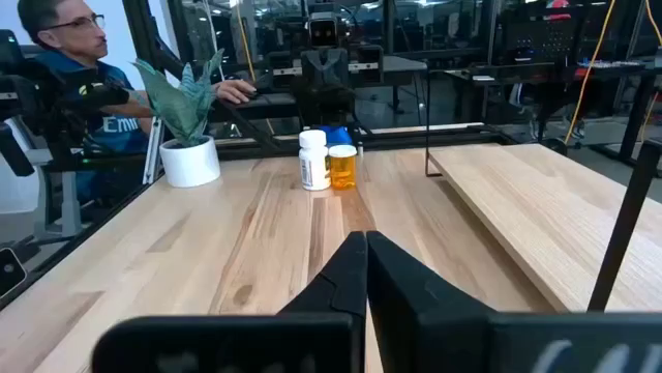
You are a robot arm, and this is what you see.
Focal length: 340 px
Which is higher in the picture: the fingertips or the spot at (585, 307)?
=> the fingertips
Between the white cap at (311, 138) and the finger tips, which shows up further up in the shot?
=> the white cap at (311, 138)
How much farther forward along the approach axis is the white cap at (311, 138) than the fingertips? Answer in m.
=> about 0.433 m
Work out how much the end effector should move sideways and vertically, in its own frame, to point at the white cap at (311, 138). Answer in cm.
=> left 5.3 cm / down 6.0 cm
